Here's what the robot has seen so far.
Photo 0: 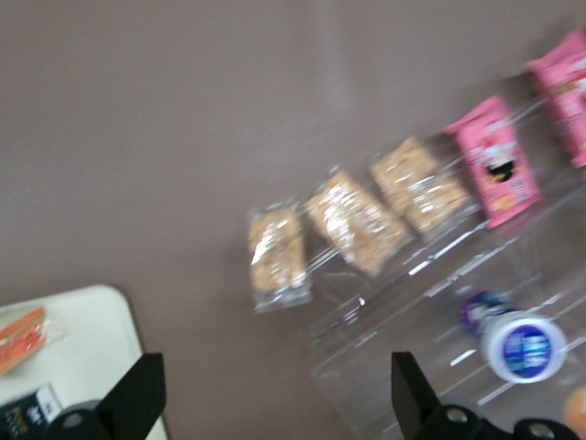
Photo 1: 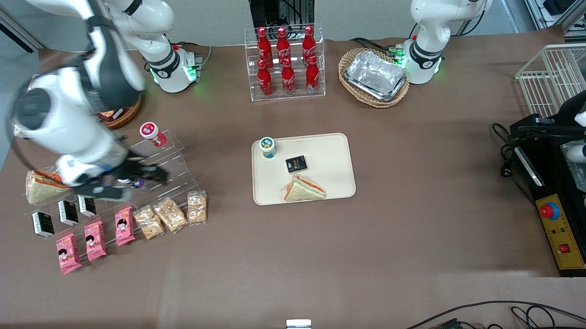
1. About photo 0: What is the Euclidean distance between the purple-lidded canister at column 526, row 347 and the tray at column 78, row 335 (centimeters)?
51.1 centimetres.
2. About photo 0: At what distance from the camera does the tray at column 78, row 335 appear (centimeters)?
51.2 centimetres.
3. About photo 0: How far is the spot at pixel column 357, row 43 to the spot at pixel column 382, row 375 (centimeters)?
40.3 centimetres.
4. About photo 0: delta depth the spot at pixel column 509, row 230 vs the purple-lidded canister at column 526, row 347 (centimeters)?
15.3 centimetres.
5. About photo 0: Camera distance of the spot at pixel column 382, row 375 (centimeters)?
48.6 centimetres.
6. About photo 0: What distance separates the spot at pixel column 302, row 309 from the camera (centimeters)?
48.7 centimetres.
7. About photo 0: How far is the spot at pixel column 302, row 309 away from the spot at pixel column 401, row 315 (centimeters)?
12.2 centimetres.
